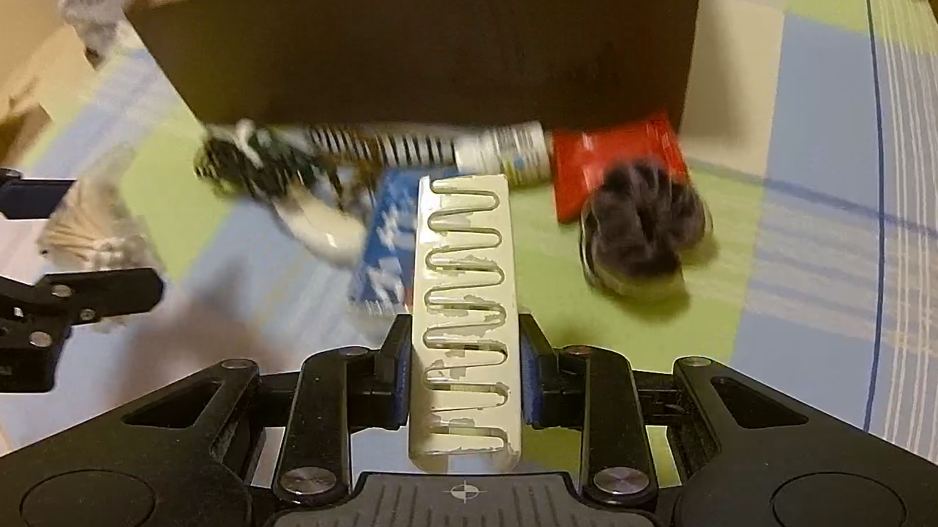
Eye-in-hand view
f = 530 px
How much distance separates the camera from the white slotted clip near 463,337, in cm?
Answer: 11.7 centimeters
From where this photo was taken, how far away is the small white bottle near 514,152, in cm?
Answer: 27.1 centimeters
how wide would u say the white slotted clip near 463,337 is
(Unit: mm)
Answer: 24 millimeters
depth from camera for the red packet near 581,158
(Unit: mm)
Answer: 257 millimeters
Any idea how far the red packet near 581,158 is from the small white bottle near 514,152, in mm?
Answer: 35 millimeters
